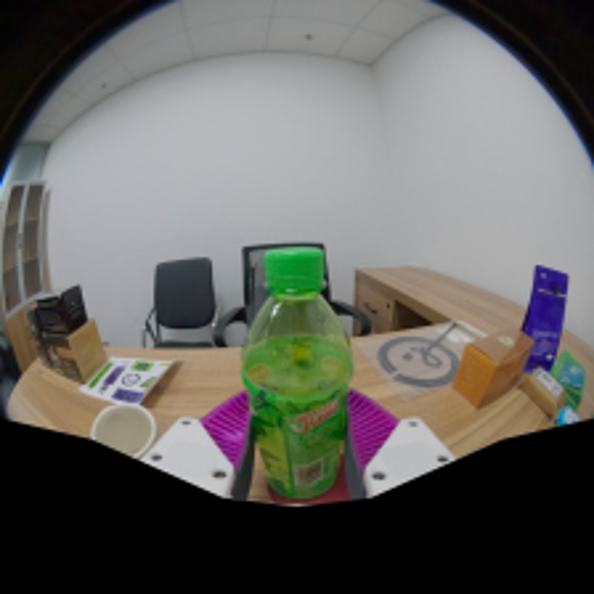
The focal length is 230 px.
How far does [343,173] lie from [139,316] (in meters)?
1.76

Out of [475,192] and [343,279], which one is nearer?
[475,192]

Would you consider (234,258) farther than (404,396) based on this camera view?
Yes

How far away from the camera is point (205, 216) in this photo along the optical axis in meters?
1.32

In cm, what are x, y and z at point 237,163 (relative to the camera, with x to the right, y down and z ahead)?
(-38.6, -83.6, 125.3)

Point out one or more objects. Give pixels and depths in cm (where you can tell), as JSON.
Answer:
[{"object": "light wooden table", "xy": [200, 388], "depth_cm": 30.2}, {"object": "purple packet", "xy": [544, 316]}, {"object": "white cup", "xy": [123, 422], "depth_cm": 14.0}, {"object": "green bottle", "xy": [300, 393], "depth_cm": 9.0}, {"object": "round grey plate", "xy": [417, 354], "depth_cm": 37.0}, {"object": "brown box", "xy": [489, 367], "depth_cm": 20.0}]

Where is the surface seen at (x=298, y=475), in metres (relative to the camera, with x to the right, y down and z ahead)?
(0.000, 0.108, 0.107)

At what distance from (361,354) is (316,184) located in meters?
1.27

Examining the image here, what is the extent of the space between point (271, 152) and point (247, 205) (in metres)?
0.39

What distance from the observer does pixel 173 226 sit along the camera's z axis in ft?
4.26

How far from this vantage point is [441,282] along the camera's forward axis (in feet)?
3.00

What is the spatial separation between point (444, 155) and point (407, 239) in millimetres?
650

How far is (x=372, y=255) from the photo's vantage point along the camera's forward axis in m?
1.55

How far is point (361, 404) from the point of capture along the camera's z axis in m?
0.11

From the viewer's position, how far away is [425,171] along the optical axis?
1078 mm

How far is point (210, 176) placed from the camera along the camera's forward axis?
125.1 cm

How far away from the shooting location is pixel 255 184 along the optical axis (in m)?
1.31

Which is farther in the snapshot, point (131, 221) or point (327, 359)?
point (131, 221)
